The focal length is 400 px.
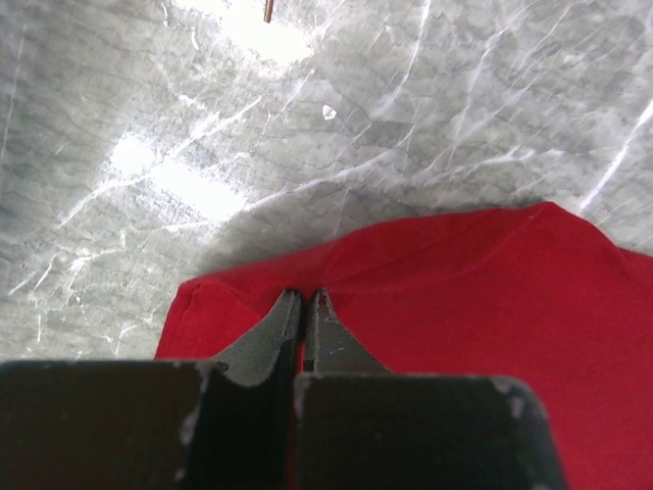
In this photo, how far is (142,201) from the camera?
211 millimetres

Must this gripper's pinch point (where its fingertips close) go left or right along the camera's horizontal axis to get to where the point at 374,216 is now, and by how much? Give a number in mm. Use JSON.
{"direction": "right", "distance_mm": 33}

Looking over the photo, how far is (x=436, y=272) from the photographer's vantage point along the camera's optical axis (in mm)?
222

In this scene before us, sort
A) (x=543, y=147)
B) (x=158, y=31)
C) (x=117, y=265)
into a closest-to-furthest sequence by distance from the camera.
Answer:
(x=158, y=31) < (x=543, y=147) < (x=117, y=265)

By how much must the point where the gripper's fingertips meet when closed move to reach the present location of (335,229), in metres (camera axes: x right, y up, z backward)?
(0.011, 0.028, -0.070)

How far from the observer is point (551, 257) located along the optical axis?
22.3 centimetres

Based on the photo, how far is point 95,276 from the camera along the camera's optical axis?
0.746 feet

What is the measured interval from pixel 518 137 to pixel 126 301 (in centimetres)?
23.6

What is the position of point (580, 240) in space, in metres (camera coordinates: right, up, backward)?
(0.140, 0.004, -0.218)

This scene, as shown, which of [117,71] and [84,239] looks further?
[84,239]

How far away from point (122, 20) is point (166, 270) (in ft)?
0.410

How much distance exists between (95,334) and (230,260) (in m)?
0.099

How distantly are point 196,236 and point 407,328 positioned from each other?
0.438 ft

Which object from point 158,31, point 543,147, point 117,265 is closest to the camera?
point 158,31

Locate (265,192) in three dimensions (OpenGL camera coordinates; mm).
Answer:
(-31, 29, -211)

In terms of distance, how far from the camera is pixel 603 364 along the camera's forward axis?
0.254 meters

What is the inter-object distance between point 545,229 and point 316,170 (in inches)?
5.05

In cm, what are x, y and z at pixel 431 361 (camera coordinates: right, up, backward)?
(6.6, -7.1, -24.9)

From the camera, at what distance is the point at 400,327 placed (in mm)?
239

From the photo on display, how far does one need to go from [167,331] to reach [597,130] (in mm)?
257

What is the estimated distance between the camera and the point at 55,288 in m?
0.230

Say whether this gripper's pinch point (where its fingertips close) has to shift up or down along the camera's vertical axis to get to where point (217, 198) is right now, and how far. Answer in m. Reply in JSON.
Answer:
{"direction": "up", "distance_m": 0.044}

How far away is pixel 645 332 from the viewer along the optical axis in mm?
244

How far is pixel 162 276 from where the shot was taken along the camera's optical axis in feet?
0.748

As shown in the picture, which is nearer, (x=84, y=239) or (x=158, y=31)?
(x=158, y=31)

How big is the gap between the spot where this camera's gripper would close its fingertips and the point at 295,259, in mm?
71

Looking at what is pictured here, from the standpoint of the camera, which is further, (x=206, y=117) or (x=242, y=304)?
(x=242, y=304)
